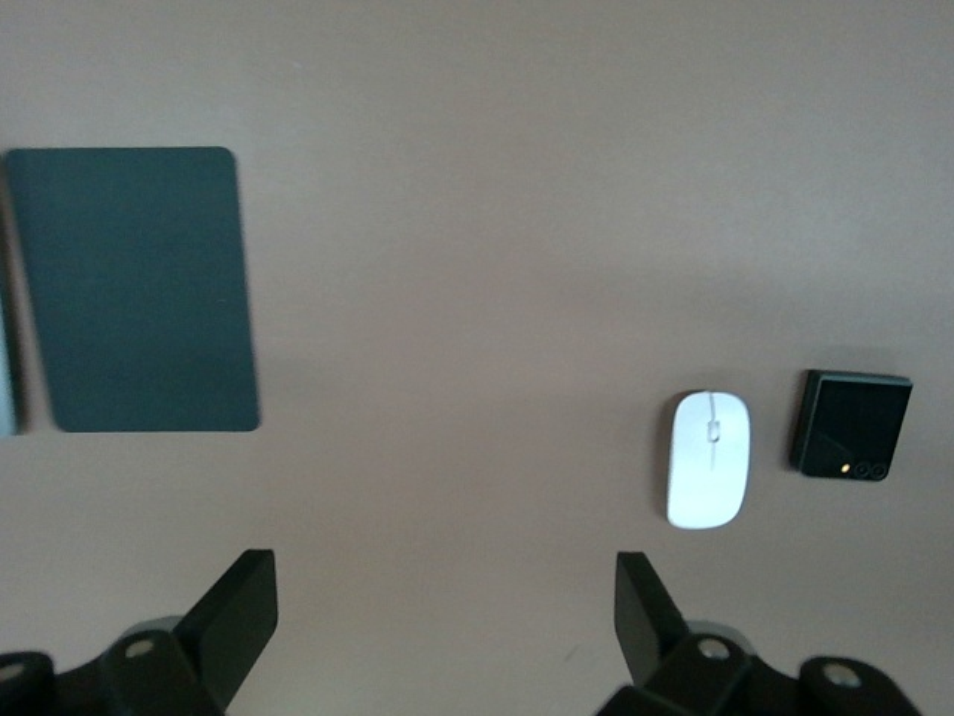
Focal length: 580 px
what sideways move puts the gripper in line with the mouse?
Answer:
Looks like 18.0 centimetres right.
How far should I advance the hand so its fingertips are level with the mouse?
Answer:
That'd be 26.6 centimetres.
